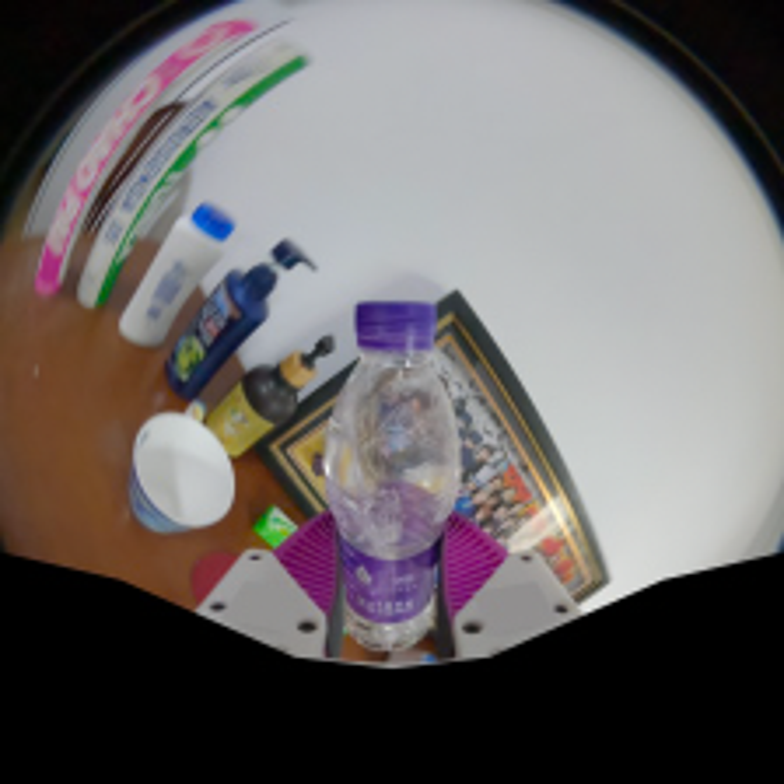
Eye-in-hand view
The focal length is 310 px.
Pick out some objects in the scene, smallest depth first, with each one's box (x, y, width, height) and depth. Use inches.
- white paper cup: [130, 413, 104, 119], 8.9 in
- white bottle: [119, 203, 115, 143], 9.7 in
- dark blue pump bottle: [164, 242, 151, 157], 10.8 in
- small green box: [252, 508, 46, 42], 12.8 in
- framed picture: [256, 290, 350, 312], 15.4 in

